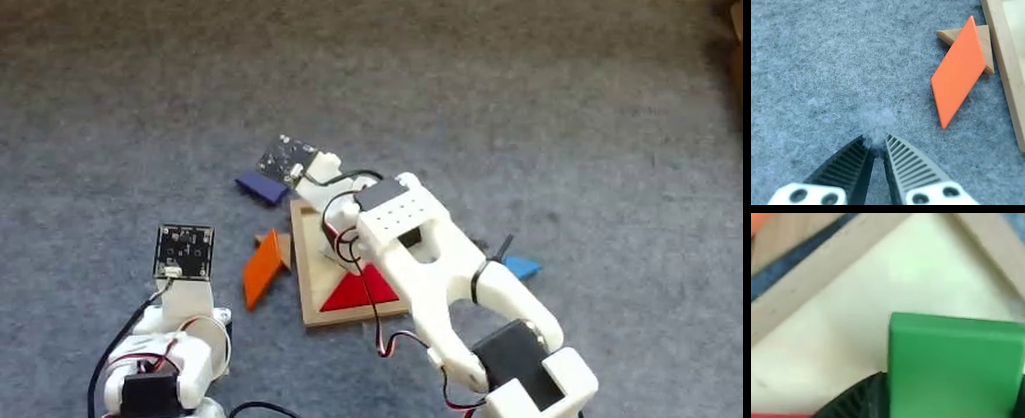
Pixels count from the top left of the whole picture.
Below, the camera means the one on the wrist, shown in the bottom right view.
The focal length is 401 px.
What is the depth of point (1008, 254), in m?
0.120
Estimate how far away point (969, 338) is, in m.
0.101
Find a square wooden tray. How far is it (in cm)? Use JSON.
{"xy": [1007, 261], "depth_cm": 12.0}
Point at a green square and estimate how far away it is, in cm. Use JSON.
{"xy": [957, 365], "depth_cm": 10.5}
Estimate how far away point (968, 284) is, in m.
0.125
